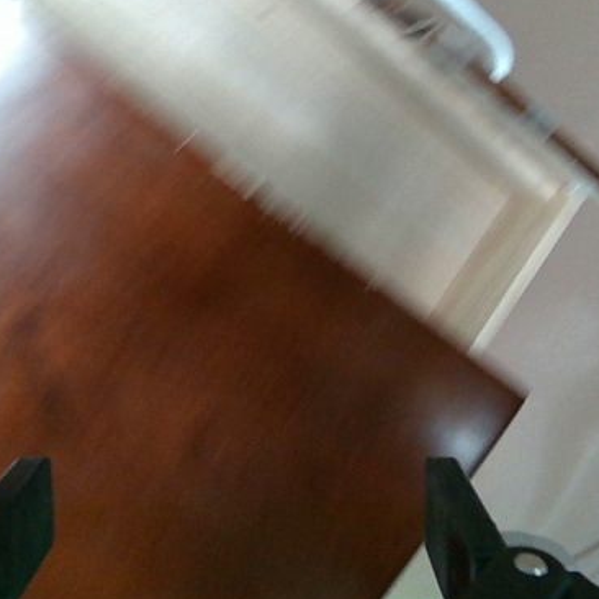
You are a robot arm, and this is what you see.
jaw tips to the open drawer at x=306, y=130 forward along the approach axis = 8in
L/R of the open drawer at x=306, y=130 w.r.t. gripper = right
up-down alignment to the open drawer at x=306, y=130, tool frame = 4in up
